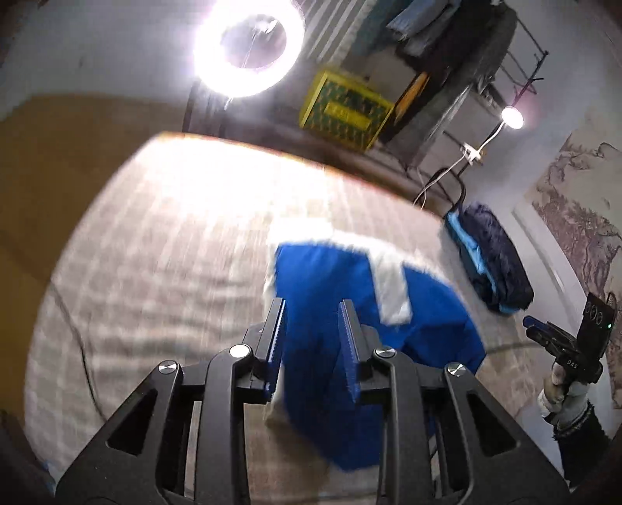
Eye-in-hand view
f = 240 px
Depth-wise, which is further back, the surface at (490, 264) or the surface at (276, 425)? The surface at (490, 264)
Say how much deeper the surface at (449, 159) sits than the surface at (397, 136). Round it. 12 inches
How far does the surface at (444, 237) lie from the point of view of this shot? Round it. 25 inches
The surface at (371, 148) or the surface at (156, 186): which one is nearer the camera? The surface at (156, 186)
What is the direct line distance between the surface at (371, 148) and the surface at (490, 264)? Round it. 29 inches
